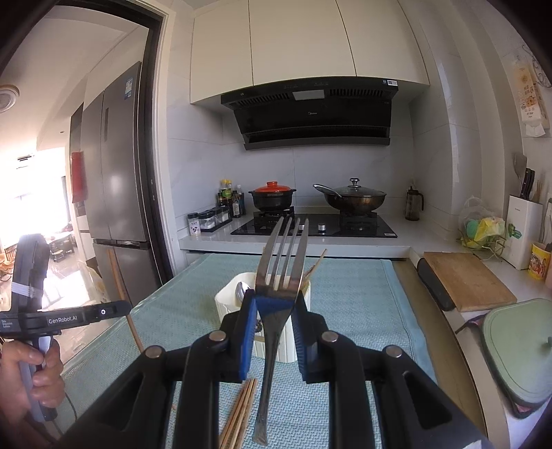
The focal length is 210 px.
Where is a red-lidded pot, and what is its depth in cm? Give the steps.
Location: (271, 197)
Endpoints: (252, 198), (292, 194)
Apparent size = √((292 - 252)² + (198 - 194)²) = 40 px
Actual size ≈ 20.4 cm
Depth = focal length · actual size / apparent size = 210 · 20.4 / 40 = 107.1 cm
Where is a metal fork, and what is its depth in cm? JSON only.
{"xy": [275, 299], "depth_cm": 11.0}
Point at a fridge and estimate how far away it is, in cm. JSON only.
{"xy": [114, 203], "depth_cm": 98.9}
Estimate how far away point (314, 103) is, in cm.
93.5
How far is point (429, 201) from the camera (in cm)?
87.1
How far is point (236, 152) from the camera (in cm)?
133.6
